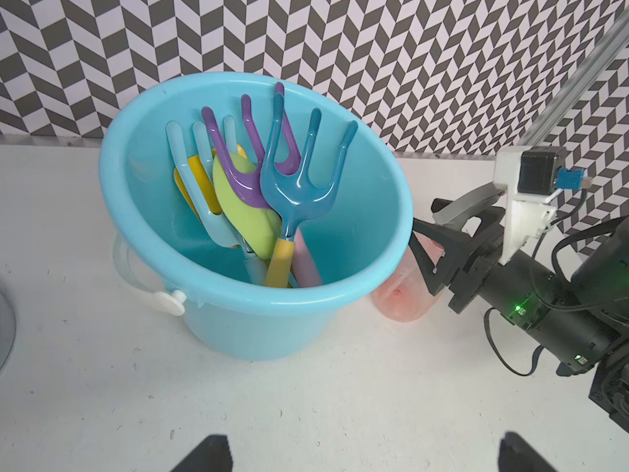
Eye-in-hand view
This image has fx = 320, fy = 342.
Q: what depth is the pink spray bottle at (398, 300) at
(Unit: cm) Leave out the unit.
A: 39.0
Q: The spot at pixel (117, 91) or the gardening tools at (258, 192): which one is nearer the camera?
A: gardening tools at (258, 192)
Q: Say how far the gardening tools at (258, 192) is from the spot at pixel (9, 268). (Unit: cm) Leave out the unit.
A: 24.7
Q: The spot at pixel (14, 296) is how far from the camera, in cm? Leave out the unit.
A: 30.8
Q: Which is further off, the spot at pixel (180, 5) or the spot at pixel (9, 268)?
A: spot at pixel (180, 5)
Q: In terms of distance to the camera, which is greater: the spot at pixel (6, 463) or the spot at pixel (387, 87)?
A: spot at pixel (387, 87)
Q: Depth reading at the spot at pixel (189, 91), in cm? Leave out the unit.
A: 26.8
